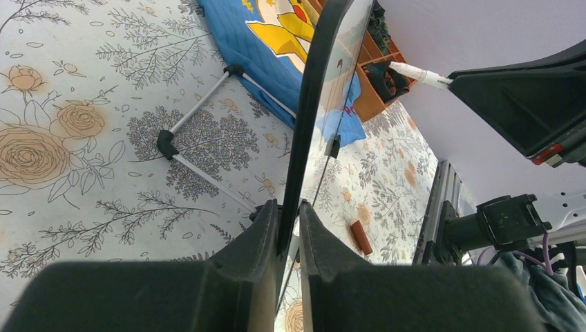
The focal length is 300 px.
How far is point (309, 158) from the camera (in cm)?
10.9
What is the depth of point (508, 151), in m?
0.754
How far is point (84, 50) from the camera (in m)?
0.230
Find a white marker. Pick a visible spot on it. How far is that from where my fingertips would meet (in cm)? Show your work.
Where the fingertips would meet: pixel (290, 206), depth: about 14.9 cm
White marker: pixel (426, 76), depth: about 23.4 cm
Ahead = object depth - fingertip depth = 23.4 - 14.9 = 8.5 cm
Right of the fingertips: about 10.6 cm
Down from the fingertips: about -9.2 cm
Distance = sqrt(ahead^2 + right^2 + down^2) = sqrt(8.5^2 + 10.6^2 + (-9.2)^2) = 16.4 cm
